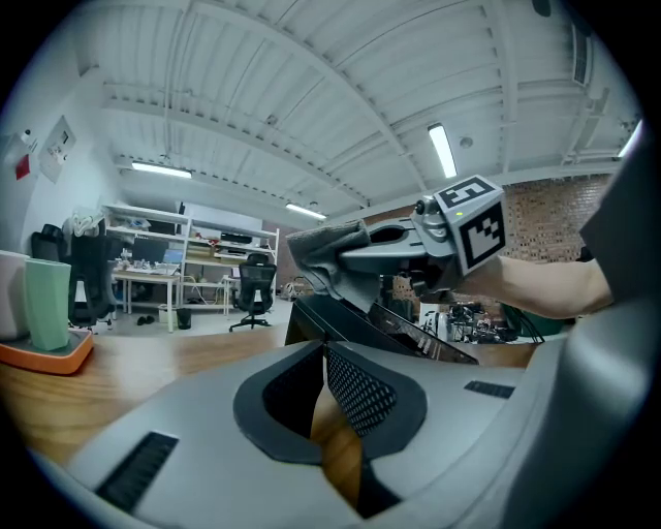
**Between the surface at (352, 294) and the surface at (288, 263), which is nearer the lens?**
the surface at (352, 294)

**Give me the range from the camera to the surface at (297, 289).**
about 3.90m

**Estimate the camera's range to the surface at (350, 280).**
about 0.17m

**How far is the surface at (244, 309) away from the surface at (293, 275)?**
about 2.70m

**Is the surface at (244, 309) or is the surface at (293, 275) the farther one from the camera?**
the surface at (293, 275)

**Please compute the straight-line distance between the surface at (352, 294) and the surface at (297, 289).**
about 3.87m

